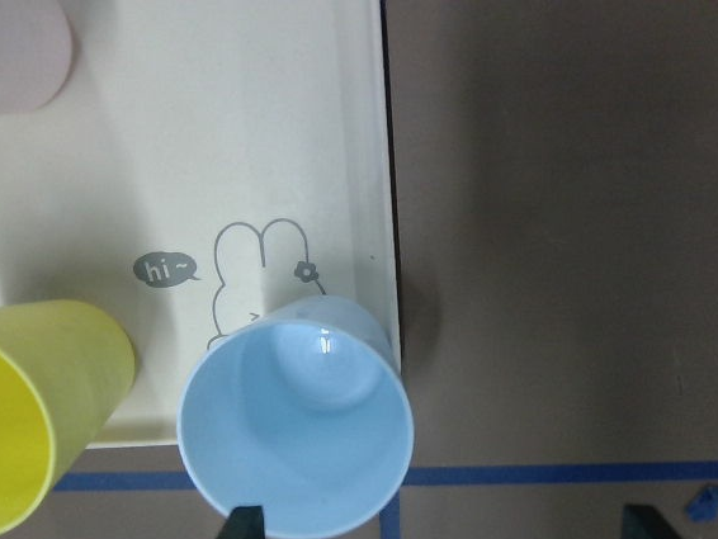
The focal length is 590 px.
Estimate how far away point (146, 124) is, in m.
0.223
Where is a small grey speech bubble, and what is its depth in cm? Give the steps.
Location: (161, 269)
Opposite edges: (166, 253), (166, 287)
Size in the image = 287 - 253 = 34 px
Physical size ≈ 1.4 cm
Distance from the camera = focal length · physical size / size in the image = 590 · 1.4 / 34 = 24.3 cm
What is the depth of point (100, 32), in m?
0.218
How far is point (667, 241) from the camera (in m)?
0.232
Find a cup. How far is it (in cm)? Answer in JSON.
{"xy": [296, 424], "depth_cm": 24.1}
